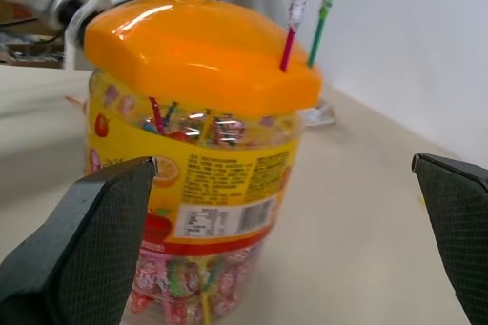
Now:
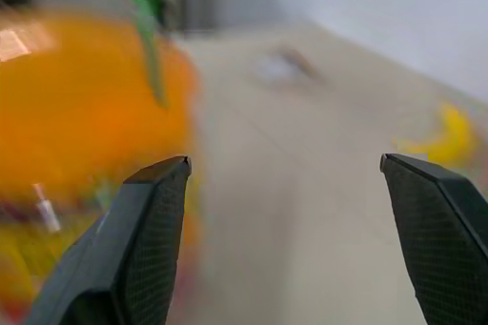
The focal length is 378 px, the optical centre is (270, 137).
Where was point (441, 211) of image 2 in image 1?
on the gripper
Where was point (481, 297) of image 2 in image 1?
on the gripper
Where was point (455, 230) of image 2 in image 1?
on the gripper
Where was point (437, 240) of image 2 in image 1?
on the gripper
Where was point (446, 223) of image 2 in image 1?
on the gripper
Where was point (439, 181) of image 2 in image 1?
on the gripper
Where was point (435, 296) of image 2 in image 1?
on the gripper
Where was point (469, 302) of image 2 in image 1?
on the gripper
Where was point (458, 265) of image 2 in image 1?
on the gripper
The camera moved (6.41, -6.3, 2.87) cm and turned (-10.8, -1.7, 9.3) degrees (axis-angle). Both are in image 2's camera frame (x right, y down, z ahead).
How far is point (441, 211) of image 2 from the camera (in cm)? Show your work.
Match in image 1: it moves with the camera, so can't triangulate
Depth by eye ≈ 7.1 cm
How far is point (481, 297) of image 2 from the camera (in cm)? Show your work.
Match in image 1: it moves with the camera, so can't triangulate
Depth by eye ≈ 6.0 cm
